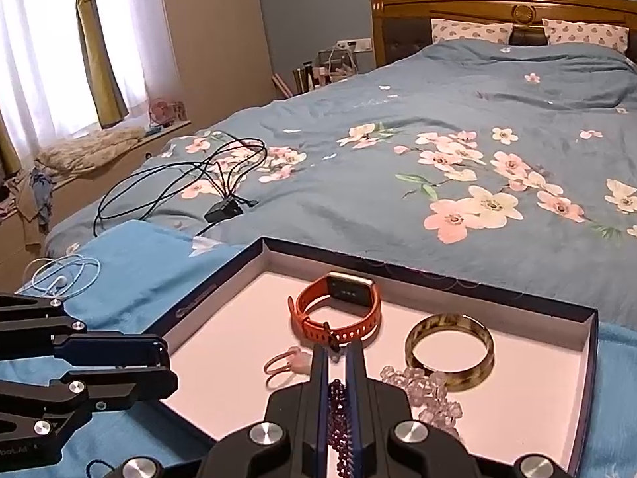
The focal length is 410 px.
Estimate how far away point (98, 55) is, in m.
1.983
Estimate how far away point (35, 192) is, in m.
1.659
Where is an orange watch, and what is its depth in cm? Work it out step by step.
Location: (347, 288)
Opposite edges: (297, 331), (377, 288)
Size in pixels = √((377 − 297)² + (331 − 288)²) = 91 px
Physical size ≈ 6.8 cm
Distance from the camera = focal length × physical size / size in pixels = 410 × 6.8 / 91 = 30.6 cm
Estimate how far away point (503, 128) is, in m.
0.837
